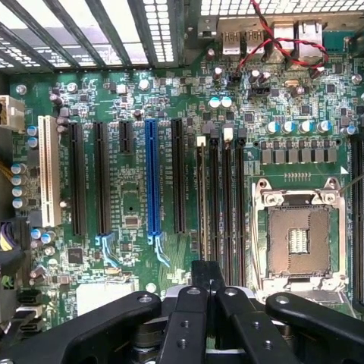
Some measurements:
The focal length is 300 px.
Input: How wide does the hand have to open to take the empty processor socket near [298, 241] (inches)?
Output: Approximately 1.9 in.
Input: What's the camera depth reading for the ram near [227, 205] (inches)?
Output: Approximately 9.4 in.
Input: Report the depth value at the empty processor socket near [298, 241]. In inches, please.
Output: Its depth is about 9.5 in.
